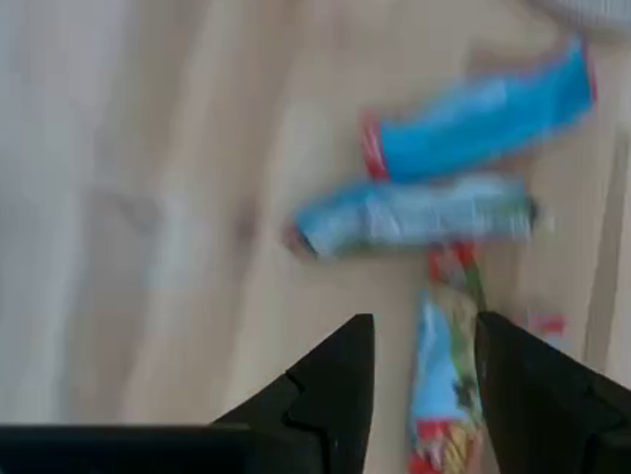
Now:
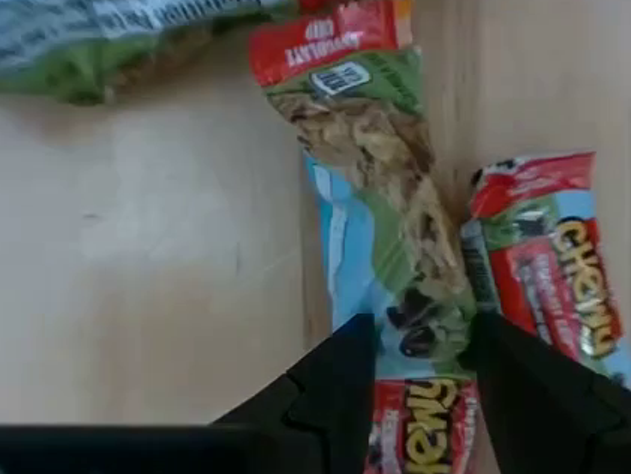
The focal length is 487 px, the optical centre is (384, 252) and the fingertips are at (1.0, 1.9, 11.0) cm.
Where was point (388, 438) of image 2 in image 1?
[436, 448]
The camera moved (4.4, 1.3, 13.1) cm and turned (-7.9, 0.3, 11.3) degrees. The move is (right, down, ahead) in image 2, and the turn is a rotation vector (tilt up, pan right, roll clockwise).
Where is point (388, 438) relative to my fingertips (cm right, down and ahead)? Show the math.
Same point in image 1: (436, 448)
Lens distortion: small
Without the rotation = (436, 448) rotated by (7.9, -0.3, -11.3) degrees = (461, 361)
Parallax in y = 361 - 438 = -77 px
Pixels from centre = 361 - 252 = 109 px
Depth = (focal length * move down - pixels from centre * move ahead) / parallax = (487 * 1.3 - 109 * 13.1) / (-77) = (633.1 - 1427.9) / (-77) = -794.8 / (-77) = 10.3 cm
Right of the camera = (x - centre x) * depth / focal length = (388 - 384) * 10.3 / 487 = 0.1 cm
Down from the camera = (y - centre y) * depth / focal length = (438 - 252) * 10.3 / 487 = 3.9 cm
Offset = (right, down, depth) - fingertips = (0.1, 3.9, 10.3) - (1.0, 1.9, 11.0) = (-0.9, 2.0, -0.7) cm
Between the fingers? maybe
